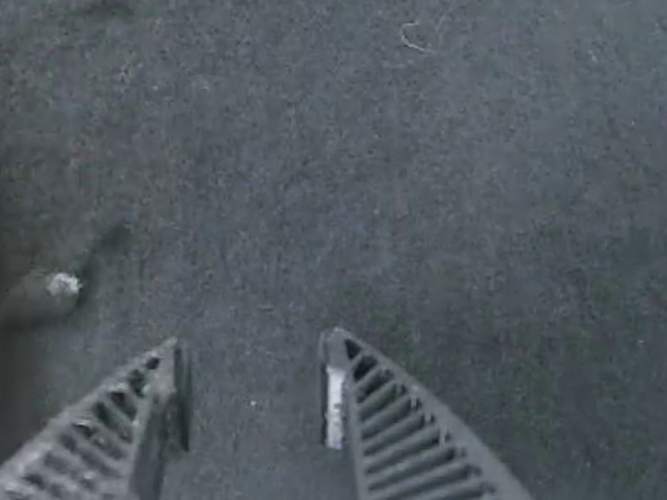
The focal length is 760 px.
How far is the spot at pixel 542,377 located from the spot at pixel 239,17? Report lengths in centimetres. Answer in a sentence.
I'd say 13.2 cm.

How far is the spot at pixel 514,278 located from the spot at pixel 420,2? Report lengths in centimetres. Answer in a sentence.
I'd say 8.9 cm.

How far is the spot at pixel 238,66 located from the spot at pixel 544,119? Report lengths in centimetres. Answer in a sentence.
I'd say 9.0 cm.

